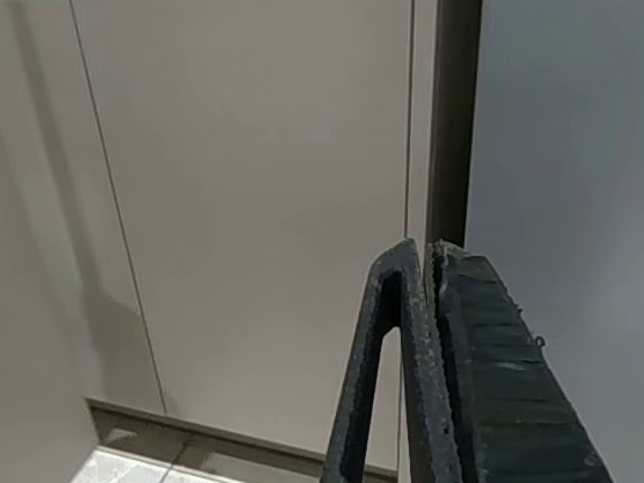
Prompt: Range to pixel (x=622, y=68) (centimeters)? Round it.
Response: 47 cm or so.

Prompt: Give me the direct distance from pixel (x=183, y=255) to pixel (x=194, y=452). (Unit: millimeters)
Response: My estimate is 356 mm.

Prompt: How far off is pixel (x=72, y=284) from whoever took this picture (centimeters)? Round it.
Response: Depth: 89 cm.

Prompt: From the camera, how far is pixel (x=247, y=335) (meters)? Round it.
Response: I'd say 0.83 m.

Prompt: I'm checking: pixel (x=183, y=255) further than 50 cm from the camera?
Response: yes

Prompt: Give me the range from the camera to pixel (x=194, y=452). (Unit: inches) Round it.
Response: Roughly 40 in from the viewpoint.

